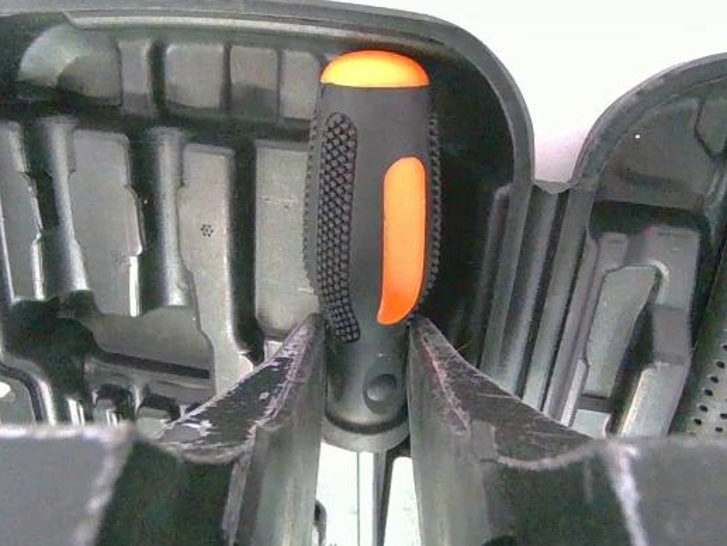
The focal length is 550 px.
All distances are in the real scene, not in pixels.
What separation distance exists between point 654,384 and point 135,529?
0.439 ft

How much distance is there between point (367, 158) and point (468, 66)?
0.029m

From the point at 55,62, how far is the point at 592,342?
155 mm

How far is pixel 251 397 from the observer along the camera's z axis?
0.297ft

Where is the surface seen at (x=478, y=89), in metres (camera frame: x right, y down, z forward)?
(0.025, -0.039, 0.116)

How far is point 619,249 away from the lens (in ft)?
0.409

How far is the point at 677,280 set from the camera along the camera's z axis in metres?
0.128

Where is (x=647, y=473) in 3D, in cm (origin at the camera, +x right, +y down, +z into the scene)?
(1.7, 1.2, 3.3)

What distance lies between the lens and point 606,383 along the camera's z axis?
0.141 m

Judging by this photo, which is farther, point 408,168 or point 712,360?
point 712,360

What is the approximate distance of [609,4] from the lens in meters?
0.124

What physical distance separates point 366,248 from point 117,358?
0.103m

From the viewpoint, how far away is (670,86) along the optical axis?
0.102 m

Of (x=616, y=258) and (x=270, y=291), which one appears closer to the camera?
(x=616, y=258)

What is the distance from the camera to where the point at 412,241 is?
11.5 cm

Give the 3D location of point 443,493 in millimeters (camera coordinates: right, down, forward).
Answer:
(11, 29, 72)

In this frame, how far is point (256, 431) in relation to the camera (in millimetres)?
75

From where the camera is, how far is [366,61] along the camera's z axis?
0.353 feet

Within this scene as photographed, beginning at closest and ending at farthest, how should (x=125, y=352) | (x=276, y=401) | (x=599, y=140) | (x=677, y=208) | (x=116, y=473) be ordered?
(x=116, y=473), (x=276, y=401), (x=599, y=140), (x=677, y=208), (x=125, y=352)

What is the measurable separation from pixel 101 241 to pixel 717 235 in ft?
0.510

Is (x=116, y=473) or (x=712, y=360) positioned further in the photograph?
(x=712, y=360)

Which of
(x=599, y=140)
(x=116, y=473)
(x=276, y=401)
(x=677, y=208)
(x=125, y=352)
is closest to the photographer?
(x=116, y=473)
